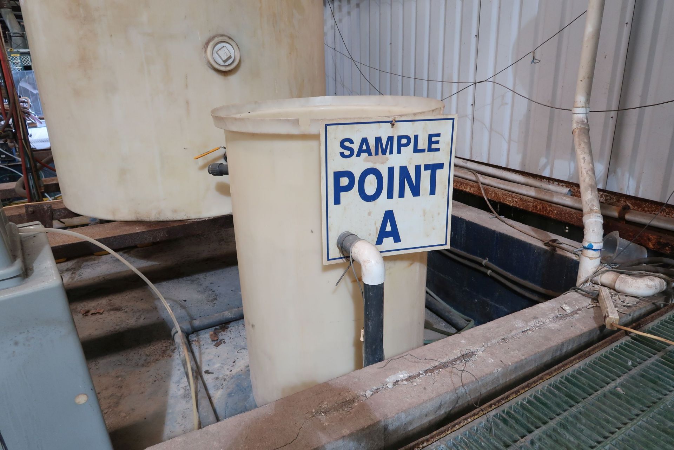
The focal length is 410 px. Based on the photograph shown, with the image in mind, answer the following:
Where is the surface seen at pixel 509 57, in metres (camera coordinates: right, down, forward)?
(1.19, -1.16, 2.86)

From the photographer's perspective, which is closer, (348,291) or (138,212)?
(348,291)

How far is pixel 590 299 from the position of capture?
156 centimetres

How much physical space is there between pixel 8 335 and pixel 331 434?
0.78m

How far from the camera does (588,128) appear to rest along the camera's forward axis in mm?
2002

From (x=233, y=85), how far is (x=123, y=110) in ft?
1.80

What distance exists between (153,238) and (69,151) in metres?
0.62

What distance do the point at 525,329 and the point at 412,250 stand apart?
47cm

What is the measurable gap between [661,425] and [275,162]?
4.01ft

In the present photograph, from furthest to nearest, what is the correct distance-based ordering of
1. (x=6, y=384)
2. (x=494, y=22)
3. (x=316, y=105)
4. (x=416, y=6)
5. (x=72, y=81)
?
(x=416, y=6) > (x=494, y=22) > (x=72, y=81) > (x=316, y=105) > (x=6, y=384)

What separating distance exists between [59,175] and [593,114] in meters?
3.10

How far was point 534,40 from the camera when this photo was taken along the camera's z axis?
2658mm

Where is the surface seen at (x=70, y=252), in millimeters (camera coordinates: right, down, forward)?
(-1406, 145, 2178)

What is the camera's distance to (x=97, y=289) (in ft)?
10.1

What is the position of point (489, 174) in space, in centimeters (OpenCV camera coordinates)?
(113, -37, 308)

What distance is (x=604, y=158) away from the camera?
2385 millimetres

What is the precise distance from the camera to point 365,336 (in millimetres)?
1240

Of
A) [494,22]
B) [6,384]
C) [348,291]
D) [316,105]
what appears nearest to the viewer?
[6,384]

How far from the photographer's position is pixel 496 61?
2.96 meters

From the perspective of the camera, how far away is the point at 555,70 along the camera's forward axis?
255 centimetres

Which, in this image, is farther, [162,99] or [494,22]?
[494,22]

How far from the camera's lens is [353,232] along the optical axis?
1234mm

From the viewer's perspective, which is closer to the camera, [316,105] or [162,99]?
[316,105]
